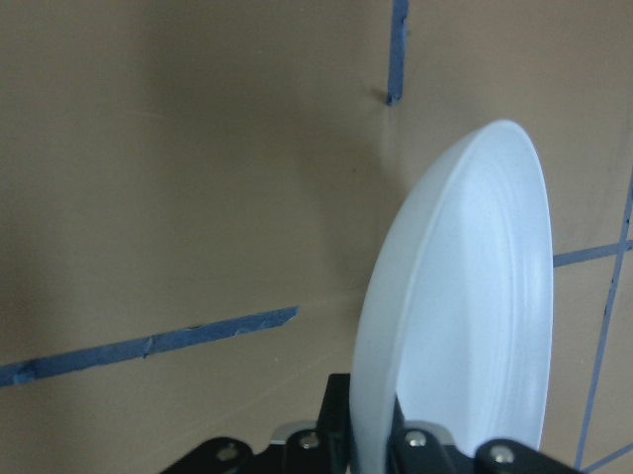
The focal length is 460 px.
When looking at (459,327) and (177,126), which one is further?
(459,327)

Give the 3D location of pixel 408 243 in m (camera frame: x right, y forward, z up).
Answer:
(0.027, 0.136, -0.001)

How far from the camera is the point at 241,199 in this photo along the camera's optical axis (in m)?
0.226

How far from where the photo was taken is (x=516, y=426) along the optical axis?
0.281m

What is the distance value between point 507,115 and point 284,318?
190 mm

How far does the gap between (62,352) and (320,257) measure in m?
0.132

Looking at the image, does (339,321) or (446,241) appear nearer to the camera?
(446,241)

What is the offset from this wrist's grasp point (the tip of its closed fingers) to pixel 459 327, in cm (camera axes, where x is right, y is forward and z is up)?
(5.7, 6.8, 1.3)

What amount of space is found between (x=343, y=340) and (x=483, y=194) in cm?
12.0

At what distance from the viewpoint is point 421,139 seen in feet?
0.869

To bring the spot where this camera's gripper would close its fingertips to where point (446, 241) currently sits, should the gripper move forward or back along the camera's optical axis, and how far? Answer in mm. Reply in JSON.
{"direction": "forward", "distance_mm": 48}

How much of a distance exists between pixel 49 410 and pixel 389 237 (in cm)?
17.6

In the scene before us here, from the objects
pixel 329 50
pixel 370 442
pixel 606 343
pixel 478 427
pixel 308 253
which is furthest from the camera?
pixel 606 343

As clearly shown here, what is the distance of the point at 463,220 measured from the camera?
0.685ft

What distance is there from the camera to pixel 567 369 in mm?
396

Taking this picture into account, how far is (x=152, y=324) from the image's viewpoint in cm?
22.1

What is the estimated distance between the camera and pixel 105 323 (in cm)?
21.1

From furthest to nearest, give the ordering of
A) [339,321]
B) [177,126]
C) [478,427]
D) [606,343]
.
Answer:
[606,343] → [478,427] → [339,321] → [177,126]

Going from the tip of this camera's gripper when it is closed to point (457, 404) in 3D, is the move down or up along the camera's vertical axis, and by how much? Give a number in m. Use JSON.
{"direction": "down", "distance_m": 0.032}

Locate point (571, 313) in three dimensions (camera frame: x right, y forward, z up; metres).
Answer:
(0.208, 0.377, -0.062)

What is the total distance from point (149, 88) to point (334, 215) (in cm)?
11.1

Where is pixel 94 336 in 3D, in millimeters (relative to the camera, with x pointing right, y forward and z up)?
(-103, 210, -45)

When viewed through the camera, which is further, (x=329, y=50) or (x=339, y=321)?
(x=339, y=321)

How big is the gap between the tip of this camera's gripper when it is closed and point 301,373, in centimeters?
11.1

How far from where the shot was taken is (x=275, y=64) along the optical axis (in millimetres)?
217

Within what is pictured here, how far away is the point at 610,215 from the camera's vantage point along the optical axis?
1.211 ft

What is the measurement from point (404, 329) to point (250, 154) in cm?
13.1
